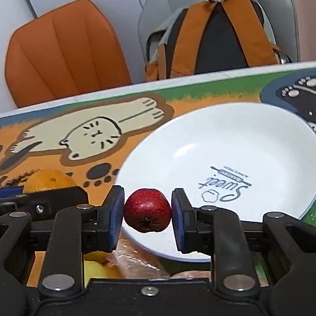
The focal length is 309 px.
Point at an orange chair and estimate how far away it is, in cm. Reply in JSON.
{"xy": [67, 58], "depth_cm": 117.0}
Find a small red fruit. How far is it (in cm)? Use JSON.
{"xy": [147, 211], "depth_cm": 11.7}
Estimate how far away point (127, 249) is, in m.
0.24
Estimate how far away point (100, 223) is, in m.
0.10
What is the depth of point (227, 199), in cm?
28.6
